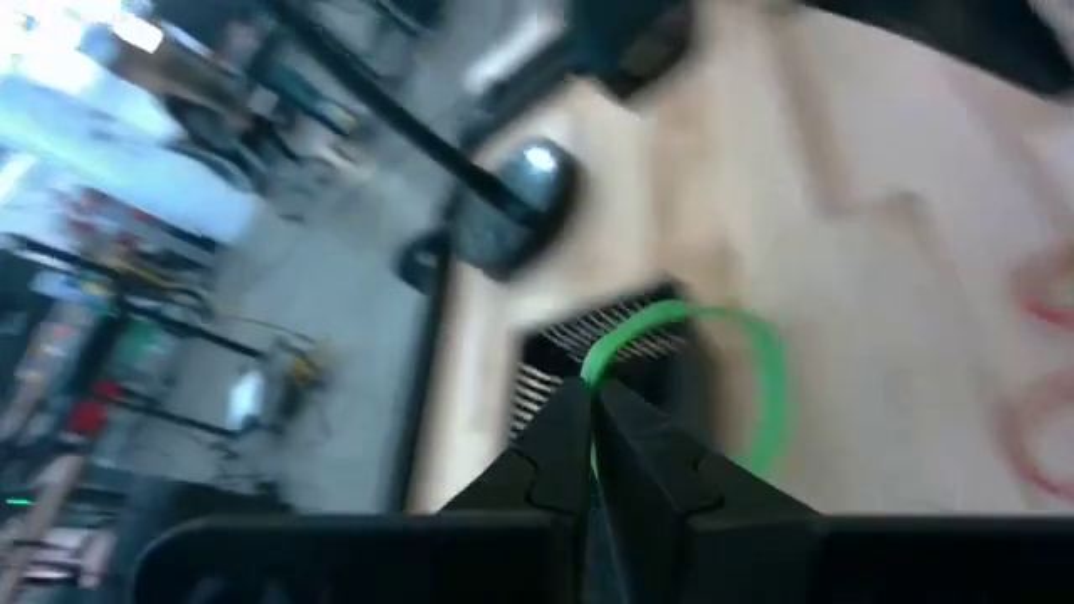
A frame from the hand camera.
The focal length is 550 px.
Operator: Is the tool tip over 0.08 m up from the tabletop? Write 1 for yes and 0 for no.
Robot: 1.
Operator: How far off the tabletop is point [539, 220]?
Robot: Around 0.02 m.
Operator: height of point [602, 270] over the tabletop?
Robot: Around 0.00 m.
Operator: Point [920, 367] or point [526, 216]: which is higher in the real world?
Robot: Point [526, 216].
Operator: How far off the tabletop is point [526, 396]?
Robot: Around 0.04 m.
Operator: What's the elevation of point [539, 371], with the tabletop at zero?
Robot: Around 0.04 m.
